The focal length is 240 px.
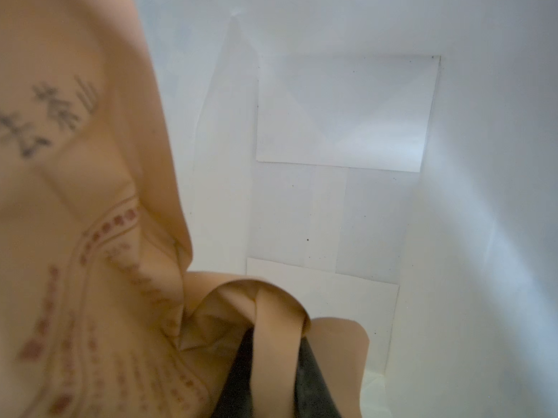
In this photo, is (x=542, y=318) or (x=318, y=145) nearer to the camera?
(x=542, y=318)

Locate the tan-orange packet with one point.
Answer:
[31, 217]

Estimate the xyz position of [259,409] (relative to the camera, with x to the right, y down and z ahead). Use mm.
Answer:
(-5, 49, 63)

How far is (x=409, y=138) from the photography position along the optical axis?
0.683 feet

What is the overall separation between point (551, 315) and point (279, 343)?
0.135 m

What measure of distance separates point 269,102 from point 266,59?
0.036m

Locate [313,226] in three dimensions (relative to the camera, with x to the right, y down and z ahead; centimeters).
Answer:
(3.4, 1.6, 23.9)

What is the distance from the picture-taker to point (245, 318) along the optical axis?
0.271 ft

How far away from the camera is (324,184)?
230 millimetres

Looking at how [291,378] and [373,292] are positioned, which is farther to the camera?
[373,292]

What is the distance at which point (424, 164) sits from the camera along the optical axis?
207 millimetres

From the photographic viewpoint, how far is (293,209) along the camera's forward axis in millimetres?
240

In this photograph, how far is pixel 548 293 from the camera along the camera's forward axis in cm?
11.8

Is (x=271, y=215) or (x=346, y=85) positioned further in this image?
(x=271, y=215)

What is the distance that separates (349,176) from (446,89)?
9.3 centimetres

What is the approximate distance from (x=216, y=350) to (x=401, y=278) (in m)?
0.198

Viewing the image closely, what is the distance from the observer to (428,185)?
0.669 ft

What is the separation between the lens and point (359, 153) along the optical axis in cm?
21.9
